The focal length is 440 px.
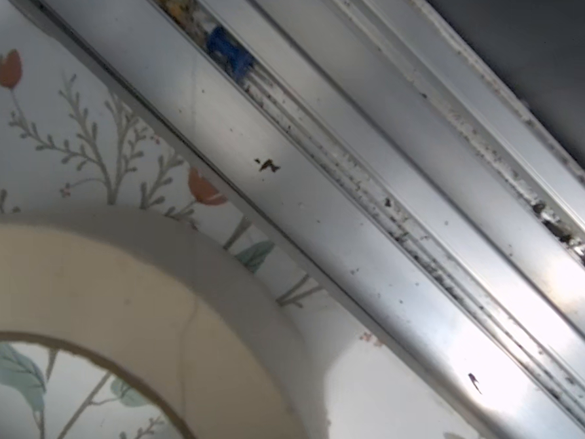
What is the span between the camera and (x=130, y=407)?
0.12 meters

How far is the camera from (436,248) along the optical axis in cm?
13.1

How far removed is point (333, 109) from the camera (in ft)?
0.42

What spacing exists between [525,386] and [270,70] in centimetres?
11.1

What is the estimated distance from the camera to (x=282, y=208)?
0.12 m

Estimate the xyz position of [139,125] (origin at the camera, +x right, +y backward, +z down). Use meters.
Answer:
(-0.039, -0.114, -0.022)

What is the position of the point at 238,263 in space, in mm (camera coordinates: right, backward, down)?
(-14, -114, 11)

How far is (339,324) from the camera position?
117 mm

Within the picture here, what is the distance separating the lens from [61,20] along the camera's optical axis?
11.4 cm

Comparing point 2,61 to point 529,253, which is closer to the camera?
point 2,61

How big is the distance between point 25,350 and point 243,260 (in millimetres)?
65

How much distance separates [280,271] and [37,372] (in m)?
0.07

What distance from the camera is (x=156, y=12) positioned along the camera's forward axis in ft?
0.39

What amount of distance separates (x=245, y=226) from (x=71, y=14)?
6.7 centimetres

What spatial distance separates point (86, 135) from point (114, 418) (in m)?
0.07

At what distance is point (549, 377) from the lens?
133 millimetres

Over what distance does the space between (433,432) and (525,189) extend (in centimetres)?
7.3

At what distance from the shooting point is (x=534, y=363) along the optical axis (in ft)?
0.44

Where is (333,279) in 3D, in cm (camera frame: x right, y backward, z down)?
(1.1, -12.3, 1.6)
